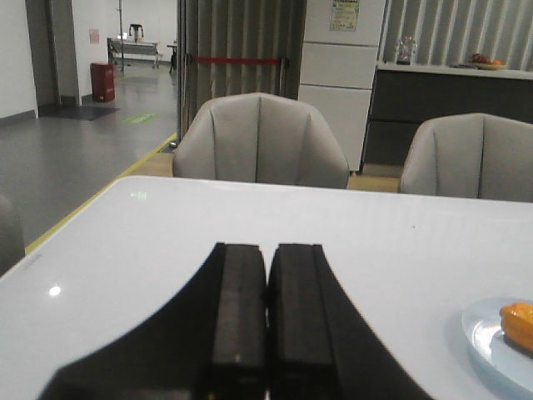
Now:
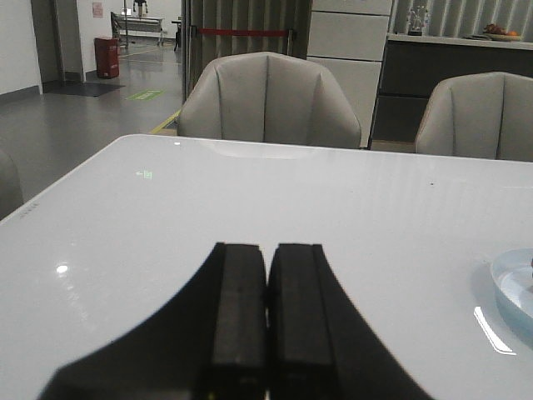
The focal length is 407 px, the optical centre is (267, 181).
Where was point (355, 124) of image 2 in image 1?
[343, 162]
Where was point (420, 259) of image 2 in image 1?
[399, 309]
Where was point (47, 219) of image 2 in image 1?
[52, 271]
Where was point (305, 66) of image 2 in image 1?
[295, 107]
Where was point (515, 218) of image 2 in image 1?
[489, 264]
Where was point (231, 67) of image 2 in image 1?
[224, 109]
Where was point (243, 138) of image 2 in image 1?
[237, 174]
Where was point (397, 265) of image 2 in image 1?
[378, 315]
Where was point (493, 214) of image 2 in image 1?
[469, 259]
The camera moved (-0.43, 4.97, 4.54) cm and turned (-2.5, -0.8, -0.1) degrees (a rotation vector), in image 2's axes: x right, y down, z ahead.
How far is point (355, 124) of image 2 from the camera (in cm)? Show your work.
Match in image 1: (343, 162)
Lens distortion: small
Without the rotation = (343, 162) rotated by (2.5, 0.8, 0.1) degrees = (349, 144)
Disparity in y = 144 - 124 = 20 px
Pixels from centre = 144 - 181 = -37 px
Depth = (focal length * move down - pixels from centre * move ahead) / disparity = (407 * 4.97 - (-37) * 4.54) / 20 = (2022.79 - (-167.98)) / 20 = 2190.77 / 20 = 109.5 cm
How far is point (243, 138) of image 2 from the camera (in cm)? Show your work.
Match in image 1: (237, 174)
Lens distortion: small
Without the rotation = (237, 174) rotated by (2.5, 0.8, 0.1) degrees = (243, 156)
Disparity in y = 156 - 138 = 18 px
Pixels from centre = 156 - 181 = -25 px
Depth = (focal length * move down - pixels from centre * move ahead) / disparity = (407 * 4.97 - (-25) * 4.54) / 18 = (2022.79 - (-113.5)) / 18 = 2136.29 / 18 = 118.7 cm
